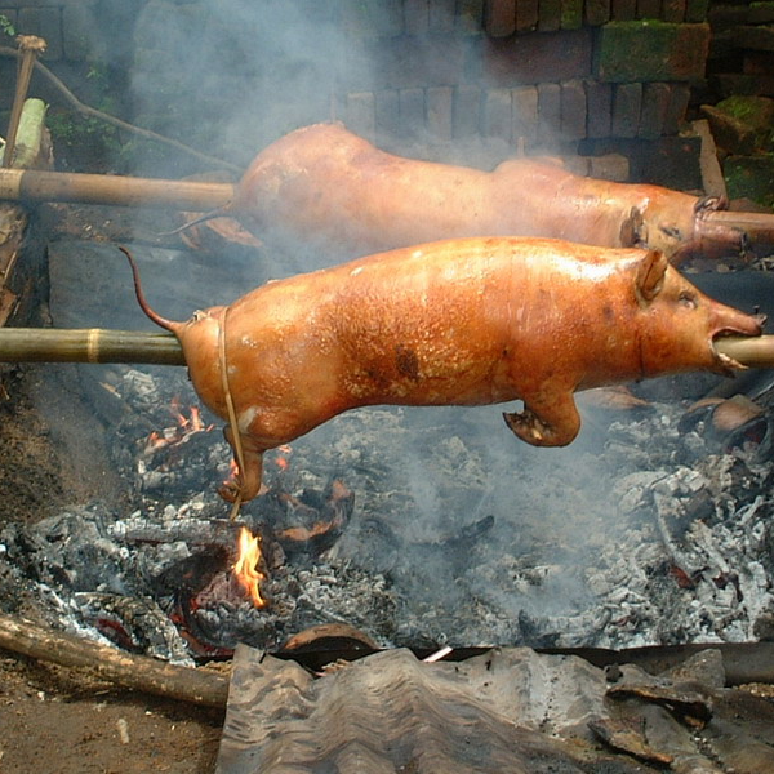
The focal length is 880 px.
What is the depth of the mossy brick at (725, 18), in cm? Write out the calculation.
Edge pixels: (708, 16), (747, 16)
Physical span ≈ 32.5 cm
Span in pixels = 747 - 708 = 39 px
Distance = focal length × physical span / span in pixels = 880 × 32.5 / 39 = 733.3 cm
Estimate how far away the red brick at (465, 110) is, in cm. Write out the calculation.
Edge pixels: (468, 87), (466, 138)
Physical span ≈ 38.1 cm
Span in pixels = √((468 - 466)² + (138 - 87)²) = 51 px
Distance = focal length × physical span / span in pixels = 880 × 38.1 / 51 = 657.4 cm
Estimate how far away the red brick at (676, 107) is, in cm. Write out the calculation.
Edge pixels: (681, 84), (670, 135)
Physical span ≈ 38.7 cm
Span in pixels = √((681 - 670)² + (135 - 84)²) = 52 px
Distance = focal length × physical span / span in pixels = 880 × 38.7 / 52 = 654.9 cm
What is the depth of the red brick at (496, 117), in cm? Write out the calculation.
Edge pixels: (497, 88), (496, 138)
Physical span ≈ 36.3 cm
Span in pixels = √((497 - 496)² + (138 - 88)²) = 50 px
Distance = focal length × physical span / span in pixels = 880 × 36.3 / 50 = 638.9 cm
